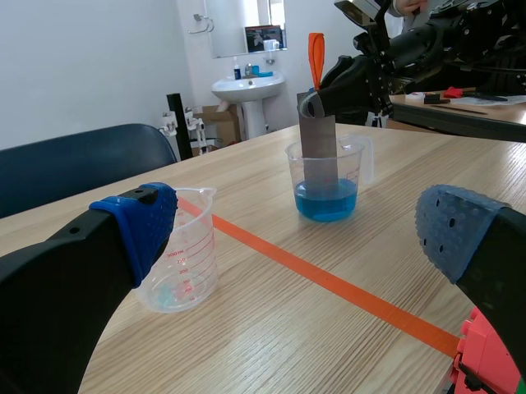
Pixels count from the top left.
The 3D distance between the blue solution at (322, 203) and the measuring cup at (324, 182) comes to 2.8 cm.
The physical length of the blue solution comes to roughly 7.4 cm.
